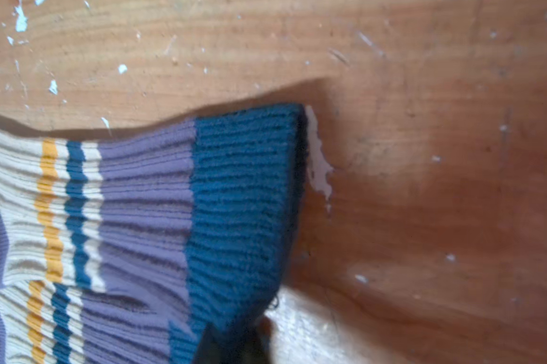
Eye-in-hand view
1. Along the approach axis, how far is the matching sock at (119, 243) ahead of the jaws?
Approx. 5 cm.
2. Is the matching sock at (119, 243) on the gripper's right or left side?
Left.
